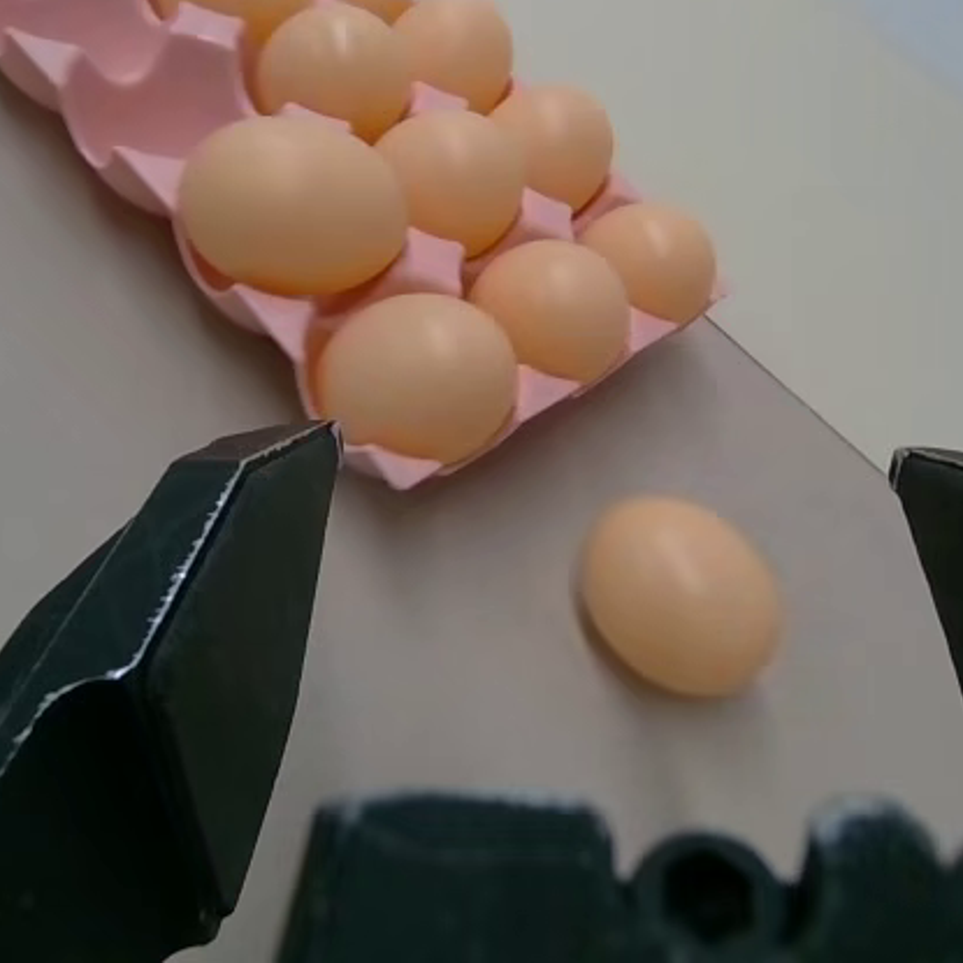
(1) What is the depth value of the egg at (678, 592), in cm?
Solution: approx. 19.3 centimetres
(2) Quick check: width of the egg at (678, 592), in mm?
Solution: approx. 47 millimetres
